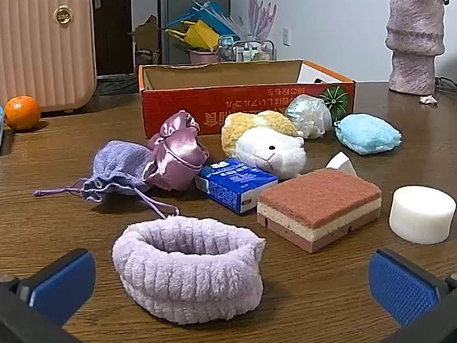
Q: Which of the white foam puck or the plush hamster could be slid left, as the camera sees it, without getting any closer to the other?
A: The plush hamster
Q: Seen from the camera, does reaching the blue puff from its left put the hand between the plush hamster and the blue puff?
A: Yes
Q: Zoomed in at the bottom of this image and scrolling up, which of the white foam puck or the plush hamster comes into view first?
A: The white foam puck
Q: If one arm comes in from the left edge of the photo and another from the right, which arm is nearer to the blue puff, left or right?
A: Right
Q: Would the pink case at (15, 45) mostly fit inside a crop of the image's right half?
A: No
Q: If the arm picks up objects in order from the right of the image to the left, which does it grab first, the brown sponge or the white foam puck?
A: The white foam puck
